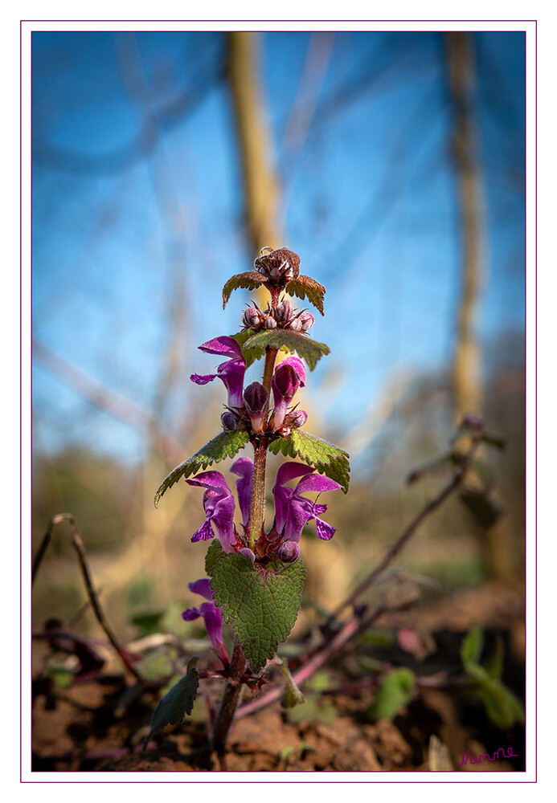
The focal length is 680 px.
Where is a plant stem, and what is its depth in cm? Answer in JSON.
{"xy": [260, 462], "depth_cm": 24.0}
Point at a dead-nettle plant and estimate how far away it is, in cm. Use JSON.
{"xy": [250, 545], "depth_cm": 24.2}
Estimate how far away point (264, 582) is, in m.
0.232
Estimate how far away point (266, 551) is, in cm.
25.0
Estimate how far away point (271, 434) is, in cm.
23.8
